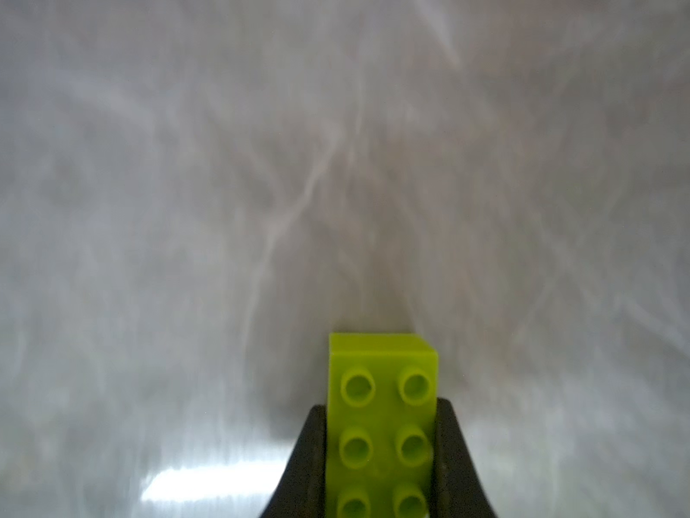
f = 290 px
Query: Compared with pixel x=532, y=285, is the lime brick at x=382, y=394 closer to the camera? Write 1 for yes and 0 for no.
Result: 1
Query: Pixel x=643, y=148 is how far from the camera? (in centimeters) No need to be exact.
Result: The depth is 11 centimeters.
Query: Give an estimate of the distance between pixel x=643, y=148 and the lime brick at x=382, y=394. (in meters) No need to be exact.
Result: ~0.13 meters
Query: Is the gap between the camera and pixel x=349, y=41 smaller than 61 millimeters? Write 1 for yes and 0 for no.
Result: 0
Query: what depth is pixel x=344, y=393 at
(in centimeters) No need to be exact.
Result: 8 centimeters from the camera.
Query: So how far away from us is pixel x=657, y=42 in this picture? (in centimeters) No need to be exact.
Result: The camera is 11 centimeters from pixel x=657, y=42.
